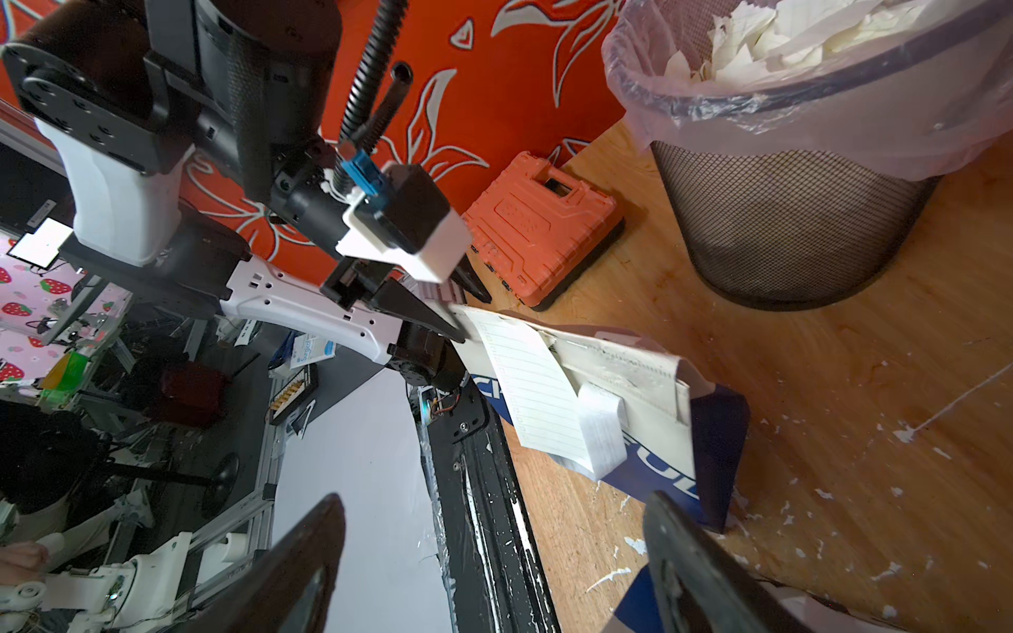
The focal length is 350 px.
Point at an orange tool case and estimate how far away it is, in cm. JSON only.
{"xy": [543, 225], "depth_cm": 55.2}
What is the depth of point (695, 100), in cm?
20.9
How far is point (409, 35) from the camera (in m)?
0.528
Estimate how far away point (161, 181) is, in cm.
27.3
